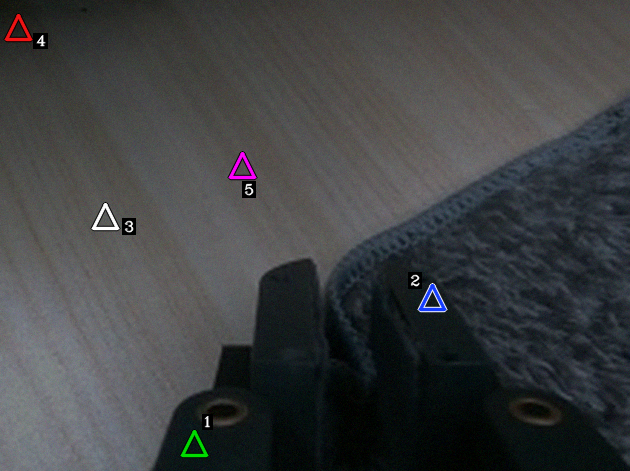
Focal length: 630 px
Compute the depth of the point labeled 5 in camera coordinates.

about 0.131 m

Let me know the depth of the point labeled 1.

about 0.061 m

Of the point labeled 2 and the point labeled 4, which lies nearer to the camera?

the point labeled 2

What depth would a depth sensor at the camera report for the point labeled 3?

about 0.123 m

